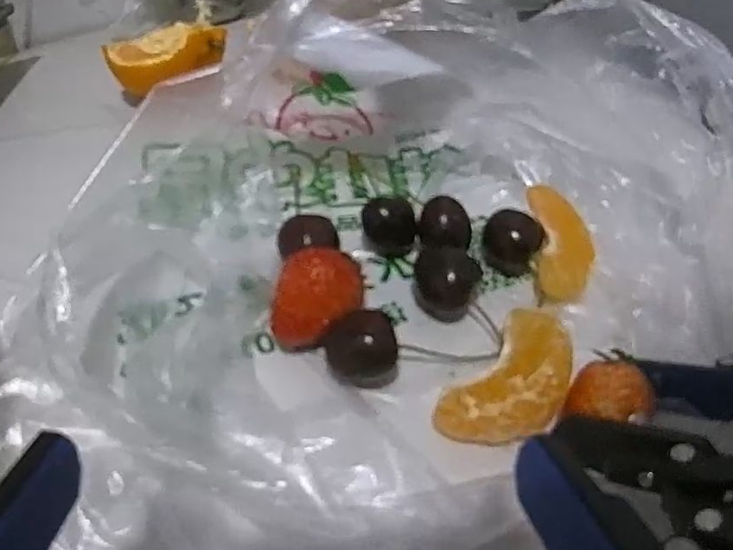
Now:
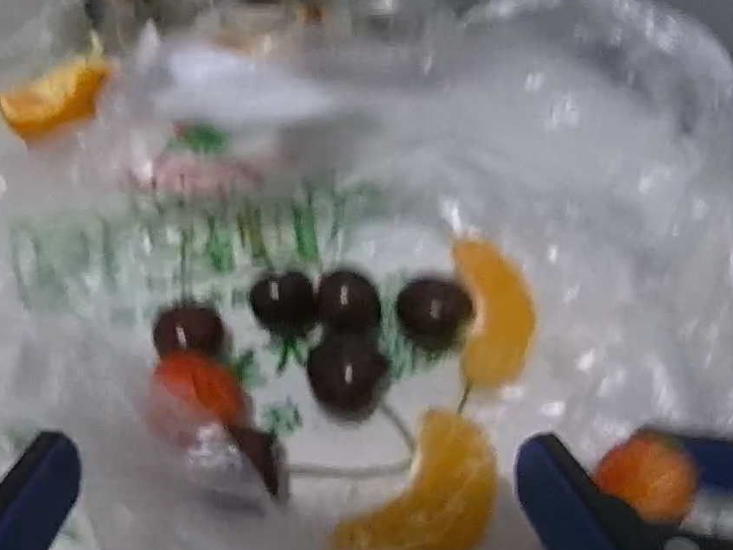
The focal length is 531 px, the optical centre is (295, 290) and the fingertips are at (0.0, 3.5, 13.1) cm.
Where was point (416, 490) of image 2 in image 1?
[509, 366]
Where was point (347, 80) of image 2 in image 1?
[444, 52]
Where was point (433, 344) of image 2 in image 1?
[510, 270]
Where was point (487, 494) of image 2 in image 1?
[568, 368]
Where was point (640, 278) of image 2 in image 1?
[673, 227]
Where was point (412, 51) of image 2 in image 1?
[500, 31]
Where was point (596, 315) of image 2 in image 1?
[641, 253]
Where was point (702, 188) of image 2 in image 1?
[717, 163]
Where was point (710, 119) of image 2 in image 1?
[722, 110]
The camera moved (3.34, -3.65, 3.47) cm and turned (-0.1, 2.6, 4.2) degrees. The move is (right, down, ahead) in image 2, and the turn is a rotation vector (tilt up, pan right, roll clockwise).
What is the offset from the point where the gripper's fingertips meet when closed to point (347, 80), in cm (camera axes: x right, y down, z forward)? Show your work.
In image 1: (444, 52)
Lens distortion: too large to triangulate
Depth ≈ 20.1 cm
Right of the camera ≈ 2.1 cm
Down from the camera ≈ -8.4 cm
Offset = (right, down, depth) − fingertips = (2.1, -8.4, 20.1) − (0.0, 3.5, 13.1) = (2.1, -11.9, 7.0) cm
Is that point where the fingertips would close? no
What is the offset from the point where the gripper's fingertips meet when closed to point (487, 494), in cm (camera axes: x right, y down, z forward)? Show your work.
In image 1: (568, 368)
Lens distortion: too large to triangulate
Depth ≈ 13.0 cm
Right of the camera ≈ 5.2 cm
Down from the camera ≈ 5.6 cm
Offset = (right, down, depth) − fingertips = (5.2, 5.6, 13.0) − (0.0, 3.5, 13.1) = (5.2, 2.1, -0.1) cm
Is that point where the fingertips would close? no
